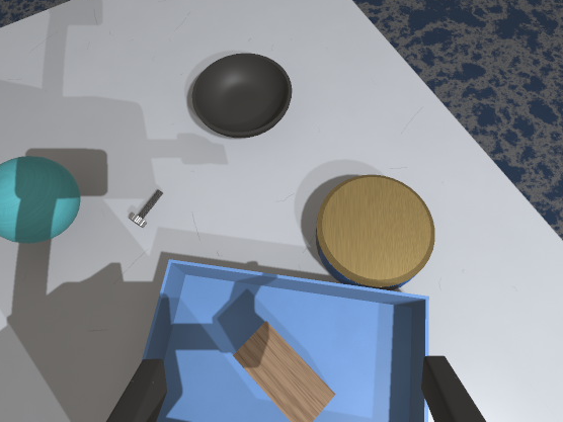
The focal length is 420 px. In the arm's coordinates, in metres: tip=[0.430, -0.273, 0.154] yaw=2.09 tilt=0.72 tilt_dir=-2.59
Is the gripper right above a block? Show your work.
Block: pixel (284, 375)
Spot straight below the gripper: (299, 374)
Error right in the picture ≈ -0.010 m
Error up in the picture ≈ -0.001 m
Picture right, in the arm's axes = (cos(yaw), sin(yaw)) = (cos(2.09), sin(2.09)) = (-0.496, 0.868)
Picture up, in the arm's axes = (-sin(yaw), cos(yaw)) = (-0.868, -0.496)
Move = error right * picture right + error up * picture up = -0.010 * (-0.496, 0.868) + (-0.001) * (-0.868, -0.496) = (0.006, -0.008) m
New position = tip + move = (0.430, -0.273) + (0.006, -0.008) = (0.436, -0.281) m
Length of the move = sqrt(0.006^2 + (-0.008)^2) = 0.010 m
Lined up (within 0.02 m)? 0.010 < 0.02, so yes
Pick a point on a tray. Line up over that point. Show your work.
Tray: pixel (313, 319)
Spot straight below the gripper: (299, 374)
Error right in the picture ≈ 0.010 m
Error up in the picture ≈ 0.036 m
Picture right, in the arm's axes = (cos(yaw), sin(yaw)) = (cos(2.09), sin(2.09)) = (-0.496, 0.868)
Picture up, in the arm's axes = (-sin(yaw), cos(yaw)) = (-0.868, -0.496)
Move = error right * picture right + error up * picture up = 0.010 * (-0.496, 0.868) + 0.036 * (-0.868, -0.496) = (-0.036, -0.009) m
New position = tip + move = (0.430, -0.273) + (-0.036, -0.009) = (0.394, -0.282) m
Length of the move = sqrt((-0.036)^2 + (-0.009)^2) = 0.037 m
Lined up already (within 0.02 m)? 0.037 >= 0.02, so no
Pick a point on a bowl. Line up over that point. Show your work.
Bowl: pixel (242, 95)
Spot straight below the gripper: (299, 374)
Error right in the picture ≈ -0.050 m
Error up in the picture ≈ 0.236 m
Picture right, in the arm's axes = (cos(yaw), sin(yaw)) = (cos(2.09), sin(2.09)) = (-0.496, 0.868)
Picture up, in the arm's axes = (-sin(yaw), cos(yaw)) = (-0.868, -0.496)
Move = error right * picture right + error up * picture up = -0.050 * (-0.496, 0.868) + 0.236 * (-0.868, -0.496) = (-0.180, -0.160) m
New position = tip + move = (0.430, -0.273) + (-0.180, -0.160) = (0.250, -0.433) m
Length of the move = sqrt((-0.180)^2 + (-0.160)^2) = 0.241 m
Lined up already (within 0.02 m)? 0.241 >= 0.02, so no
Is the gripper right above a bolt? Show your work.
Bolt: pixel (146, 209)
Spot straight below the gripper: (299, 374)
Error right in the picture ≈ -0.123 m
Error up in the picture ≈ 0.122 m
Picture right, in the arm's axes = (cos(yaw), sin(yaw)) = (cos(2.09), sin(2.09)) = (-0.496, 0.868)
Picture up, in the arm's axes = (-sin(yaw), cos(yaw)) = (-0.868, -0.496)
Move = error right * picture right + error up * picture up = -0.123 * (-0.496, 0.868) + 0.122 * (-0.868, -0.496) = (-0.045, -0.167) m
New position = tip + move = (0.430, -0.273) + (-0.045, -0.167) = (0.385, -0.440) m
Length of the move = sqrt((-0.045)^2 + (-0.167)^2) = 0.173 m
Lined up (within 0.02 m)? 0.173 >= 0.02, so no
